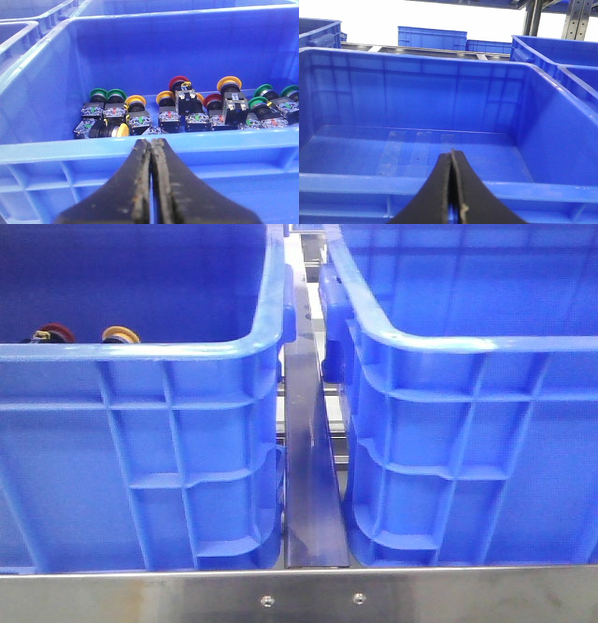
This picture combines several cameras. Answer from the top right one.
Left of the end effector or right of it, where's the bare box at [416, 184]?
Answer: Left
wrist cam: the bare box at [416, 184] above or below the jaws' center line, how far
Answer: Down: 3.2 cm
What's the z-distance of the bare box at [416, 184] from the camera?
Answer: 15.4 cm
